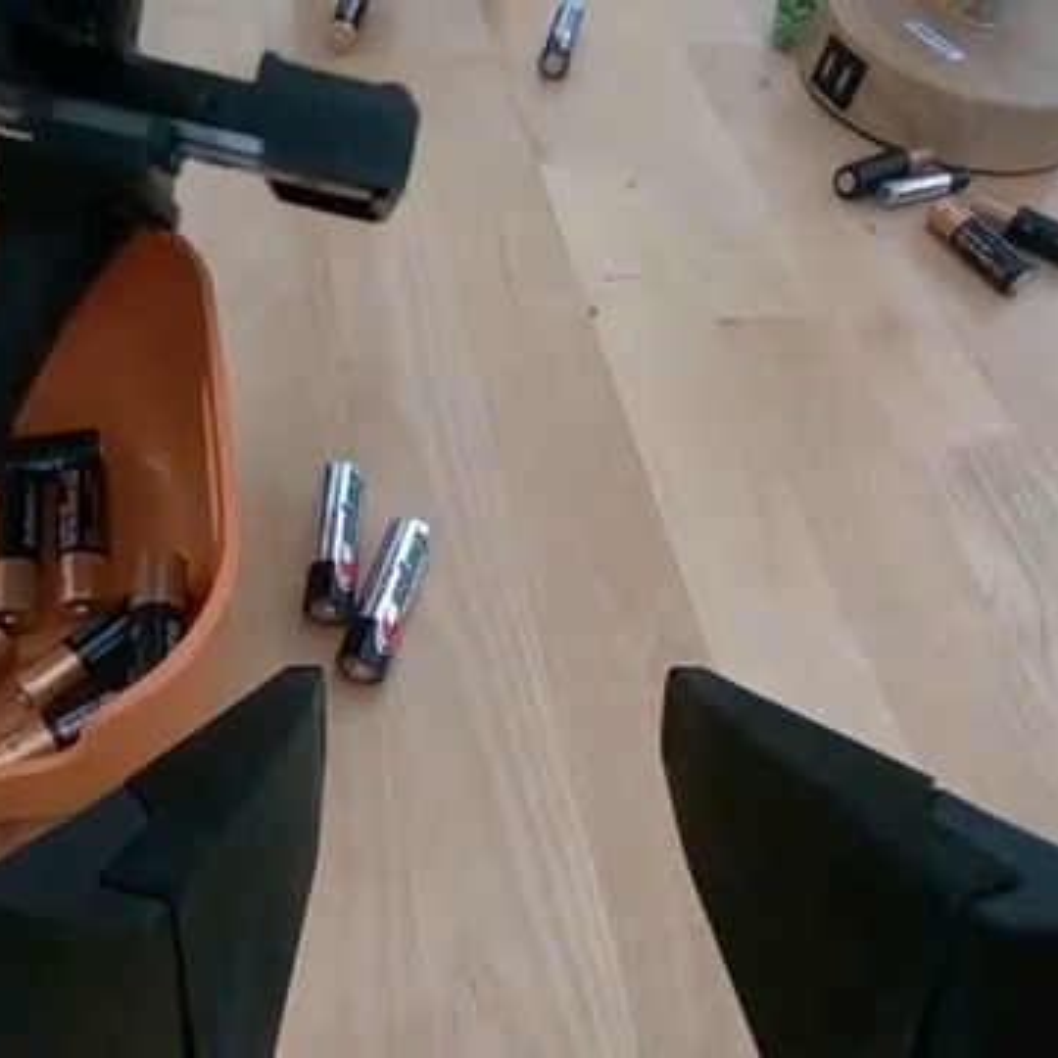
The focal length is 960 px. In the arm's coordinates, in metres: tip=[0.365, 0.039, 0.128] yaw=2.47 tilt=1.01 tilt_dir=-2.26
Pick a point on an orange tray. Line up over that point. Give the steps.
Orange tray: at (171, 383)
Spot straight below the gripper: (448, 971)
Offset right in the picture ≈ -0.076 m
Offset up in the picture ≈ 0.142 m
Picture right, in the arm's axes = (cos(yaw), sin(yaw)) = (cos(2.47), sin(2.47)) = (-0.783, 0.622)
Picture up, in the arm's axes = (-sin(yaw), cos(yaw)) = (-0.622, -0.783)
Move = offset right × picture right + offset up × picture up = -0.076 × (-0.783, 0.622) + 0.142 × (-0.622, -0.783) = (-0.029, -0.158) m
Goal = tip + move = (0.365, 0.039) + (-0.029, -0.158) = (0.336, -0.119) m
Length of the move = √((-0.029)² + (-0.158)²) = 0.161 m
Lined up before moving (within 0.02 m)? 0.161 ≥ 0.02, so no
